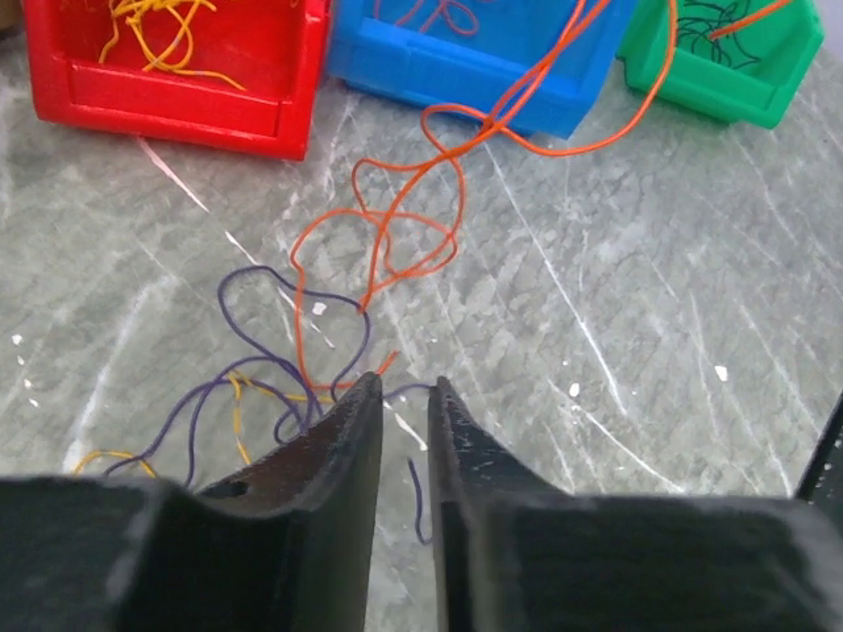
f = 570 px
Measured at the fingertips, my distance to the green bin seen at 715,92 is fifteen inches.
